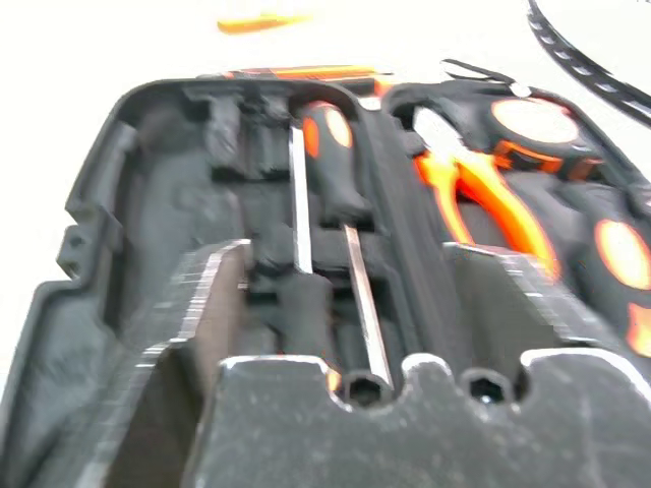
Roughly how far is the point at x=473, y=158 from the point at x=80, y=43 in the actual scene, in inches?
11.8
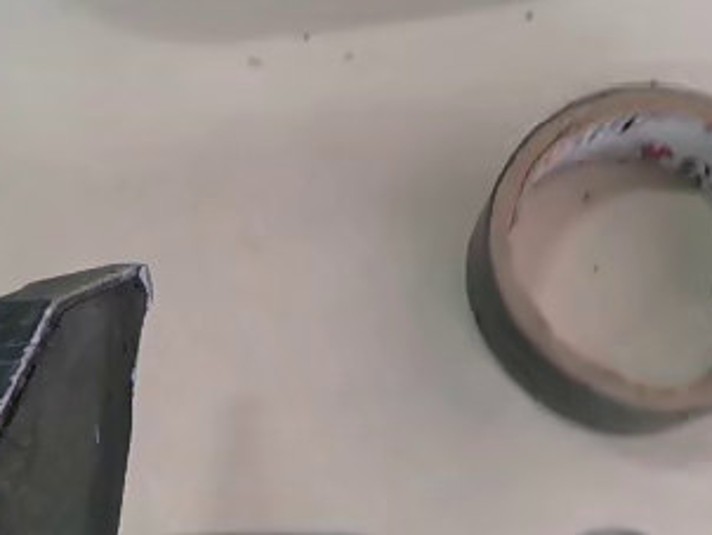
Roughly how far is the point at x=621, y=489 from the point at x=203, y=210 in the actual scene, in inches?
3.0
